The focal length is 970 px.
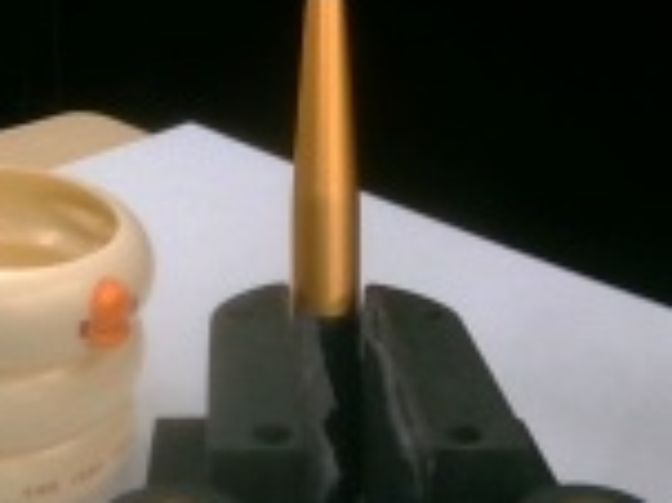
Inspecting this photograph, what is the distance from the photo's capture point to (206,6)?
1332mm

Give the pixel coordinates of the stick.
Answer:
(322,144)

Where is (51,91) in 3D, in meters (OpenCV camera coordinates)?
(-0.473, -0.266, 1.574)

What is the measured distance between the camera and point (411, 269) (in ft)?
1.83

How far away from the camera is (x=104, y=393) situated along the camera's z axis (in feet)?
1.01

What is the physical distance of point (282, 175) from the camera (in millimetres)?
645

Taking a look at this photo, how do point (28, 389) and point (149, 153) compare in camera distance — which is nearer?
point (28, 389)

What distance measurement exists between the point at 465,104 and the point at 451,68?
4.3cm

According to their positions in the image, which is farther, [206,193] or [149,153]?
[149,153]

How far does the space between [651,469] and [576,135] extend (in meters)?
0.68

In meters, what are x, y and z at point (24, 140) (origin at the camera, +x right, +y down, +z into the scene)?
(-0.217, -0.077, 0.656)

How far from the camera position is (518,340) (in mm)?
509

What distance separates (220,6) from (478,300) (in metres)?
0.89

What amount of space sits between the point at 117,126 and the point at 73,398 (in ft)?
1.44

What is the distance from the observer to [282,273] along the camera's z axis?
20.57 inches

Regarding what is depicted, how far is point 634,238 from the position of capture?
3.457ft

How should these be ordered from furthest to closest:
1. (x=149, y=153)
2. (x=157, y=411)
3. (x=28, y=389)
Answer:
(x=149, y=153) → (x=157, y=411) → (x=28, y=389)

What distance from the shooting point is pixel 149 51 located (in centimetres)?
143.4
